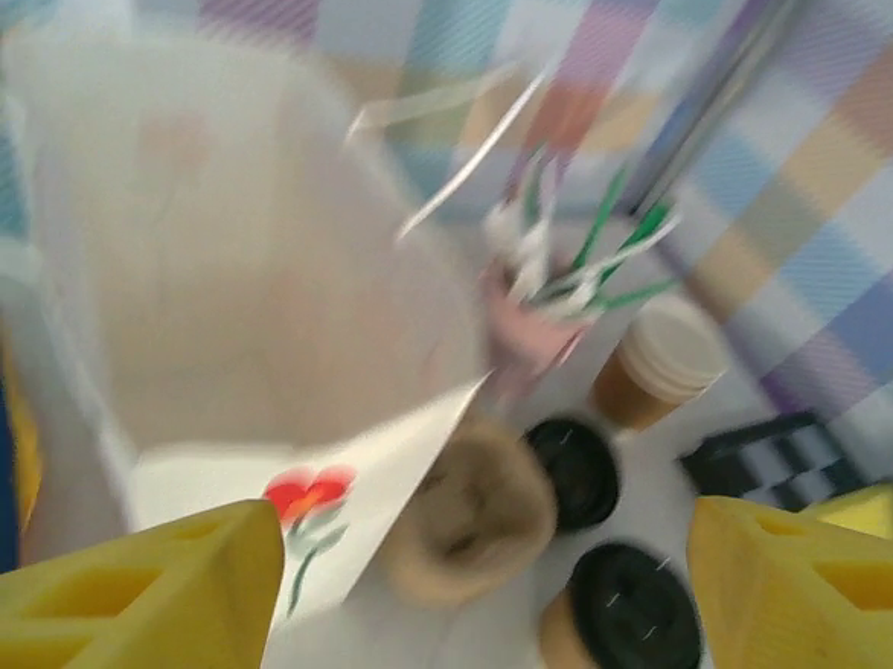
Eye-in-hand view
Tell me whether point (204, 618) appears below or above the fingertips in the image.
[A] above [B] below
[B]
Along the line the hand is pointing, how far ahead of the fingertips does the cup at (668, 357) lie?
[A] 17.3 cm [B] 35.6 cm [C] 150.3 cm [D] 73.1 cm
[B]
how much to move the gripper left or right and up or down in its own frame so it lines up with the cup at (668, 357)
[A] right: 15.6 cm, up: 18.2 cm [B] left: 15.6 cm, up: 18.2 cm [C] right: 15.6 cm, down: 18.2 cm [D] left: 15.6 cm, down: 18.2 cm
[C]
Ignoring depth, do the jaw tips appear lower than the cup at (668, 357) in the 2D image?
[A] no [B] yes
[B]
